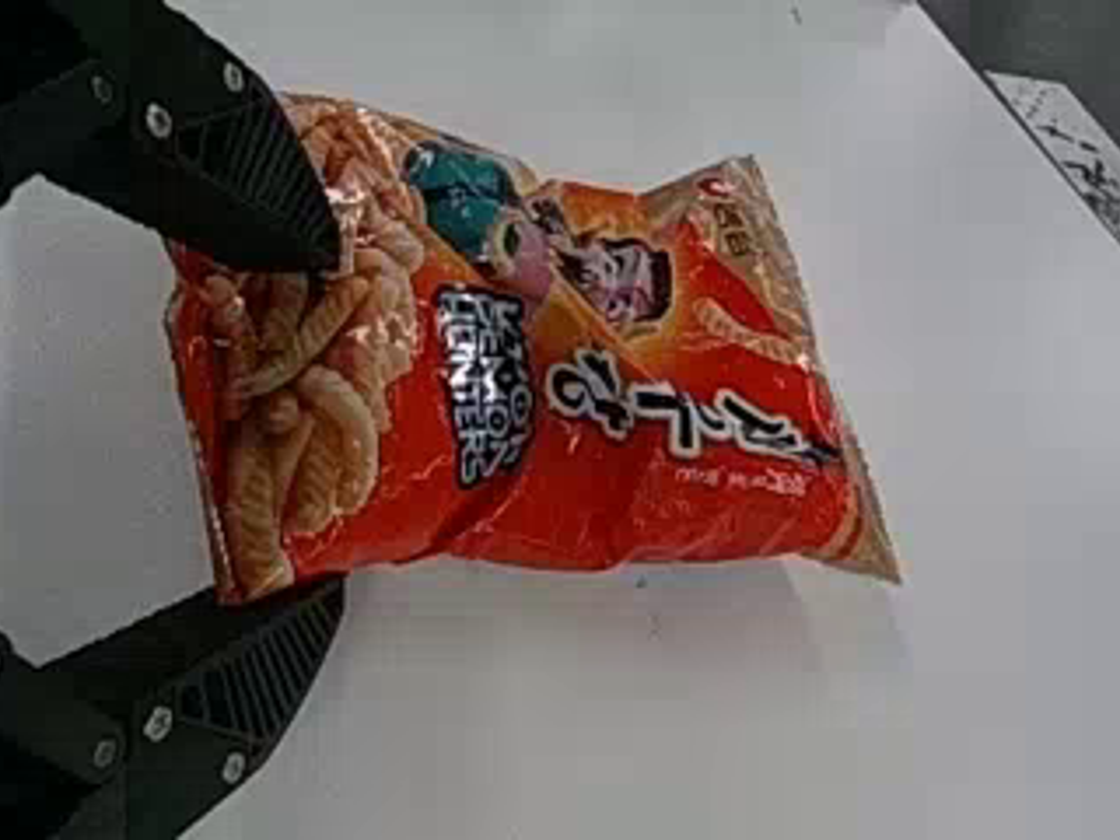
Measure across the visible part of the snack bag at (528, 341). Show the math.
Actual size ≈ 17.3 cm
Edge pixels: (173, 353), (810, 332)
Size in pixels = √((810 − 173)² + (353 − 332)²) = 637 px
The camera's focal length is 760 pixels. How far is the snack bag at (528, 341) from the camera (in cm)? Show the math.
Depth = focal length × actual size ÷ size in pixels = 760 × 17.3 ÷ 637 = 20.6 cm
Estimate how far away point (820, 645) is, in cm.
24.3
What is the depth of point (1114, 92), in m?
2.762
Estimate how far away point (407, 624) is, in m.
0.206
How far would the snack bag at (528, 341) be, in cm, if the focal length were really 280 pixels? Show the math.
Depth = focal length × actual size ÷ size in pixels = 280 × 17.3 ÷ 637 = 7.6 cm
